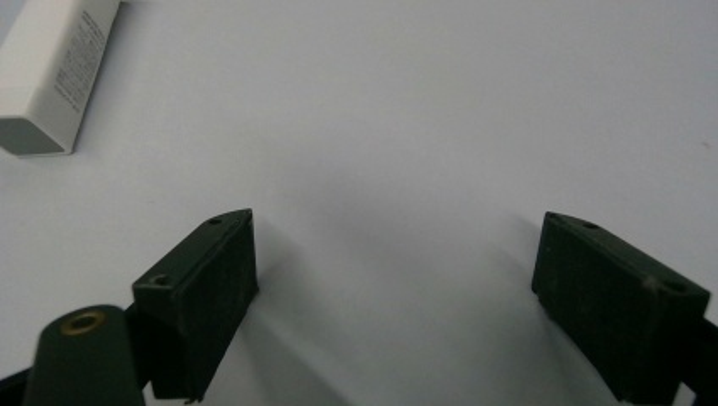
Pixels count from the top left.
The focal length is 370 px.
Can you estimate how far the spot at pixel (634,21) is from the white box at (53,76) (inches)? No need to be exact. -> Roughly 9 in in a straight line.
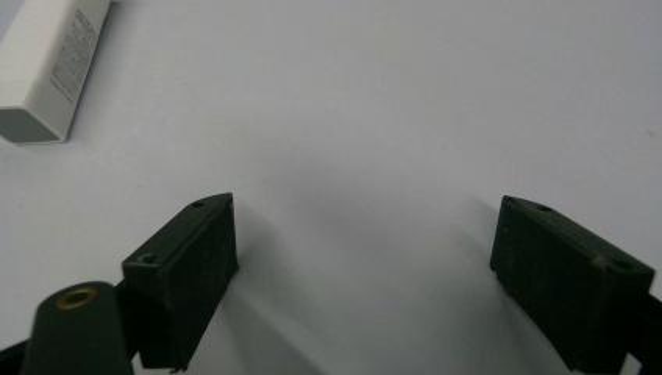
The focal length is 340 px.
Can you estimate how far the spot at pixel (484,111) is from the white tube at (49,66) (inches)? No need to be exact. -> Roughly 6 in in a straight line.
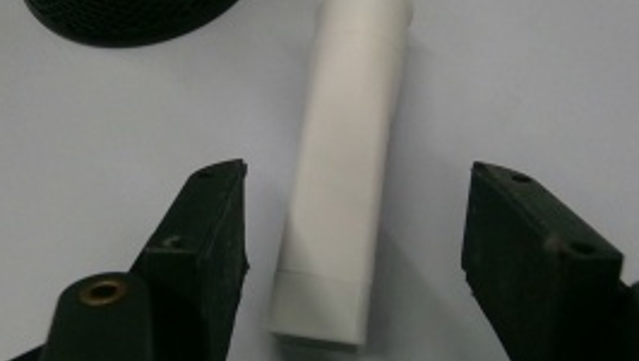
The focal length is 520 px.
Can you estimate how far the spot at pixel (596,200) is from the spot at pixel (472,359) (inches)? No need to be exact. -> Roughly 2 in in a straight line.
